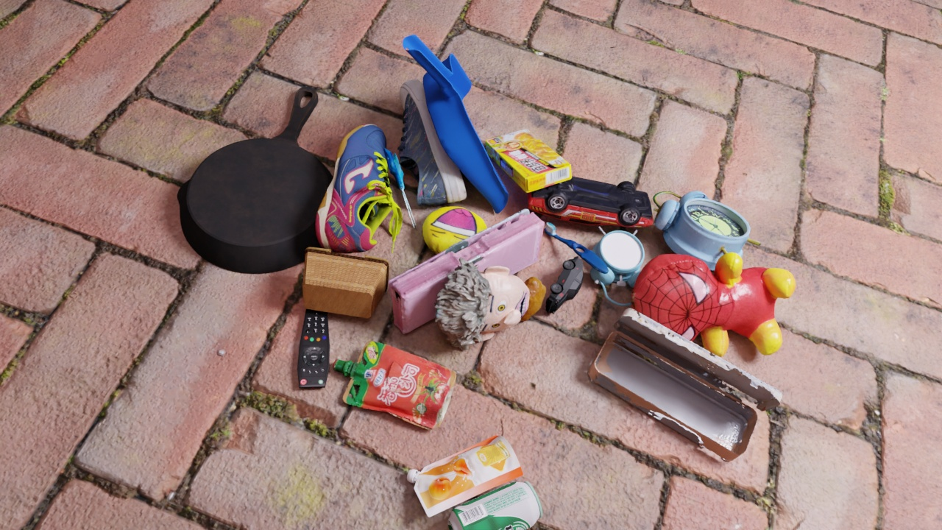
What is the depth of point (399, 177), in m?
0.956
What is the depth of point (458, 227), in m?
0.954
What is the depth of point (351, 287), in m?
0.858
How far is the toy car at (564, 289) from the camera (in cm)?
94.3
